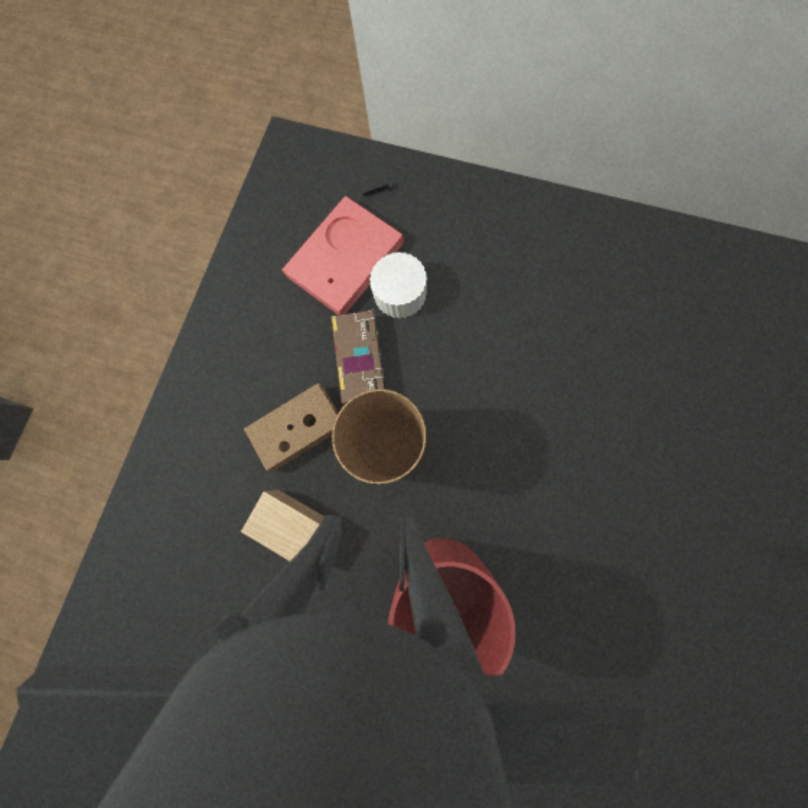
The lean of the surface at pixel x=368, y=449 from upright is 89 deg.
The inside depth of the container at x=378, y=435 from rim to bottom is 8.8 centimetres.
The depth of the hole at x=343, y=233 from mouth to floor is 0.4 centimetres.
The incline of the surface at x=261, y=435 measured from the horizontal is 0 deg.
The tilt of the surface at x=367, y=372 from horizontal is 0 deg.
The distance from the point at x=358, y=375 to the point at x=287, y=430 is 8.4 centimetres.
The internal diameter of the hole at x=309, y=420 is 1.2 centimetres.
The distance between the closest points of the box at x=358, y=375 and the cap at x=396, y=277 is 0.9 centimetres.
